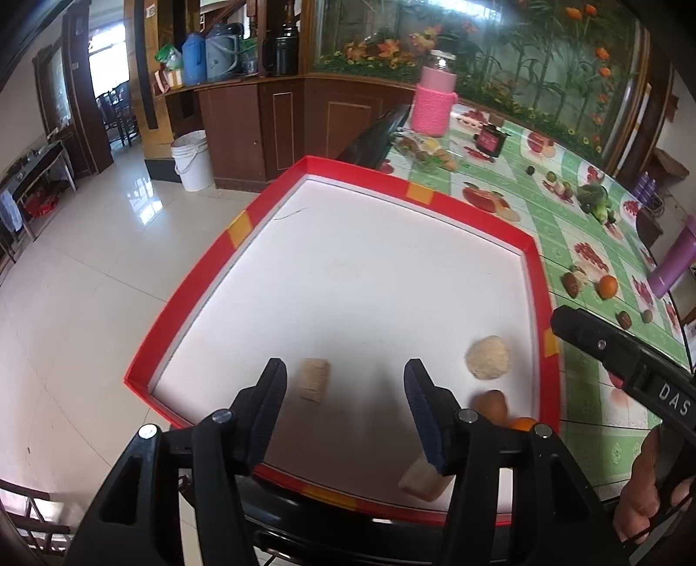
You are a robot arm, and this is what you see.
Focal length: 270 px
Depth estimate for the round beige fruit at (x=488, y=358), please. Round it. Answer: 15 cm
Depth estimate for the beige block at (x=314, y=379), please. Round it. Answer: 14 cm
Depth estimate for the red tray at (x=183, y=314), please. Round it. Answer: 15 cm
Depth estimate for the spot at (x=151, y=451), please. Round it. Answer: 5 cm
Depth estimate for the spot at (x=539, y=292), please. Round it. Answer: 20 cm
